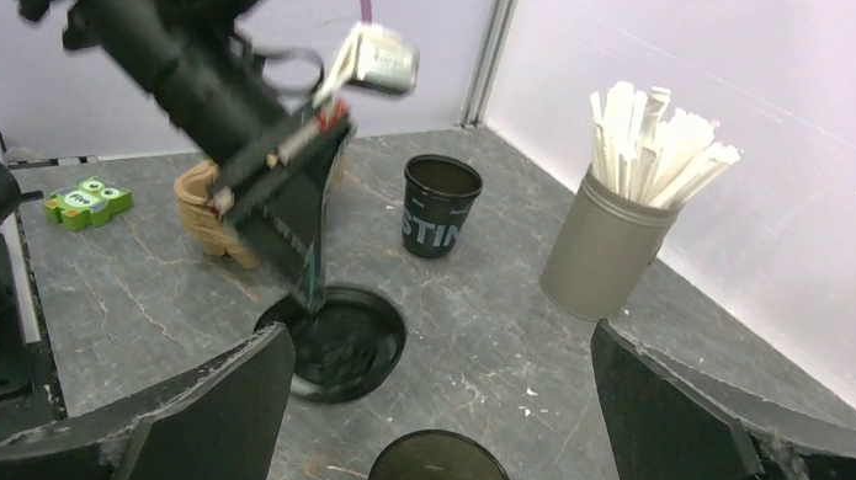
1. With the gripper opened to 90 mm, will the black cup at (444, 181) fit between the fingers? (yes/no)
Yes
2. Judging from the image, how far is the round black plastic lid at (350, 339) from the black cup at (444, 181)?
322 mm
3. Quick question, how long is the black cup at (444, 181)?
117 mm
